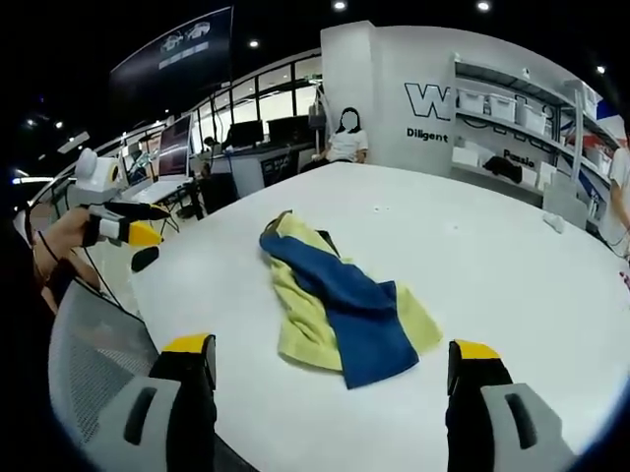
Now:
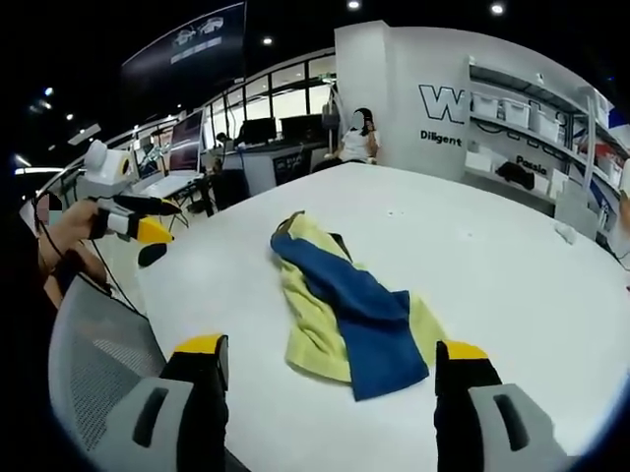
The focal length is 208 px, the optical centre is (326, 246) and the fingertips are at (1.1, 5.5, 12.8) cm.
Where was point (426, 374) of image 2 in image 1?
[416, 360]
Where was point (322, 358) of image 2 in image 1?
[312, 348]
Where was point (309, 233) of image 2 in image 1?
[297, 231]
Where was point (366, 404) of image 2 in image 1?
[358, 392]
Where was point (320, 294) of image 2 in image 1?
[309, 288]
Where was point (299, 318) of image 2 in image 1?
[289, 311]
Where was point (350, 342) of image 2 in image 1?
[340, 332]
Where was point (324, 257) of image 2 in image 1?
[312, 253]
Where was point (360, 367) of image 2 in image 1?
[351, 355]
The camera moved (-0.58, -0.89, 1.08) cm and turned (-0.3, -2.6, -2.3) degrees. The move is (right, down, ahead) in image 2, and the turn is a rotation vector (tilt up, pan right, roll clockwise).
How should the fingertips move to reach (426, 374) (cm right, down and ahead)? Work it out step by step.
Same point in image 1: (416, 360)
Lens distortion: too large to triangulate
Depth ≈ 18.0 cm
Right of the camera ≈ 11.2 cm
Down from the camera ≈ 14.3 cm
From the fingertips = (right, down, depth) − fingertips = (11.2, 14.3, 18.0) − (1.1, 5.5, 12.8) = (10.1, 8.8, 5.2) cm
Would the fingertips close on that exact spot? no
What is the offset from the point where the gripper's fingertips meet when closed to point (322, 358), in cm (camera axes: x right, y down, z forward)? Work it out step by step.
Same point in image 1: (312, 348)
Lens distortion: too large to triangulate
Depth ≈ 20.7 cm
Right of the camera ≈ -0.4 cm
Down from the camera ≈ 12.5 cm
From the fingertips = (right, down, depth) − fingertips = (-0.4, 12.5, 20.7) − (1.1, 5.5, 12.8) = (-1.5, 7.0, 7.9) cm
Would the fingertips close on that exact spot? no
